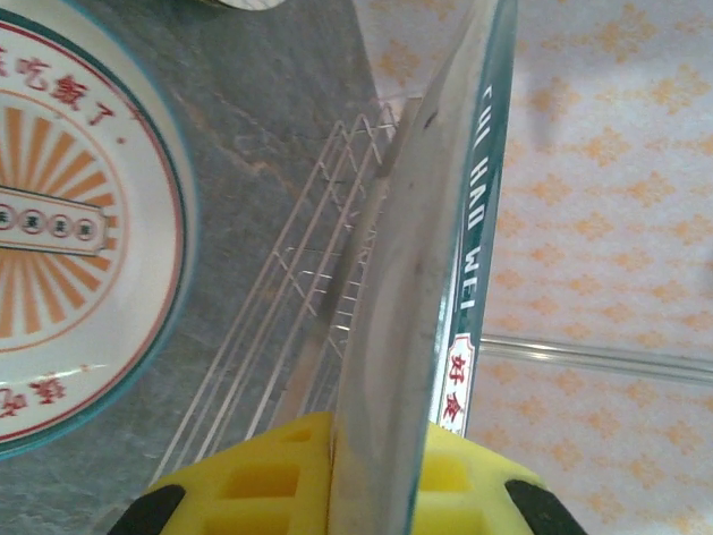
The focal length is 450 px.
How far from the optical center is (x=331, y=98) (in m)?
0.479

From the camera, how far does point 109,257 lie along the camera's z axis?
237mm

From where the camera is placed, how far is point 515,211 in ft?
2.267

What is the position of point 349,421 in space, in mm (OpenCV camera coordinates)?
(-1, 23, 68)

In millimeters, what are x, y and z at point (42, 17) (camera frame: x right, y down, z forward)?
(-134, -106, 187)

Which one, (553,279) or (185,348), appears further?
(553,279)

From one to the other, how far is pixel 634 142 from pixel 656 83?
7.7 cm

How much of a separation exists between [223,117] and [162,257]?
0.126m

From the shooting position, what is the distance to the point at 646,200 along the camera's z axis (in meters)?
0.606

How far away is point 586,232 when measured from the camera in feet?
2.232

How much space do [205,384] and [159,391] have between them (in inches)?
1.71

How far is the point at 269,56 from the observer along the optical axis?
14.72 inches

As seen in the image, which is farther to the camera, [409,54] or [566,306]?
[566,306]

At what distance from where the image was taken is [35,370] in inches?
8.05

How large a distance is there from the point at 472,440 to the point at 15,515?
0.797 m

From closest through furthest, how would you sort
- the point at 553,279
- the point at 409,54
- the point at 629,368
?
the point at 409,54
the point at 553,279
the point at 629,368

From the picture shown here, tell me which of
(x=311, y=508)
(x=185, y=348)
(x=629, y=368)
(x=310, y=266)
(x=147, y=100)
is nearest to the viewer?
(x=311, y=508)

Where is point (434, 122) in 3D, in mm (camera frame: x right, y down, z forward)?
(14, -25, 78)

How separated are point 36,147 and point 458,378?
0.212 metres

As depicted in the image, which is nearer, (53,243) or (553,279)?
(53,243)

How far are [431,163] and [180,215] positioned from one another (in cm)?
22.9

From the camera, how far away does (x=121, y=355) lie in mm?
242

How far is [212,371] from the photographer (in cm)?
33.7
